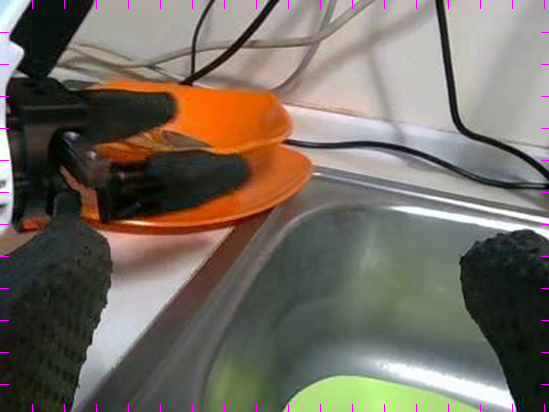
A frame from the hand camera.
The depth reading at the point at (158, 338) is 284 mm.
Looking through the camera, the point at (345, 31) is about 537 mm away.
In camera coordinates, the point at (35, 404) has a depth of 71 mm.
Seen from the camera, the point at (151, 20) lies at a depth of 586 mm.
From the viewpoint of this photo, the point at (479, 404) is 477 mm away.
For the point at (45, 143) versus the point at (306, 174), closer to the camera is the point at (45, 143).
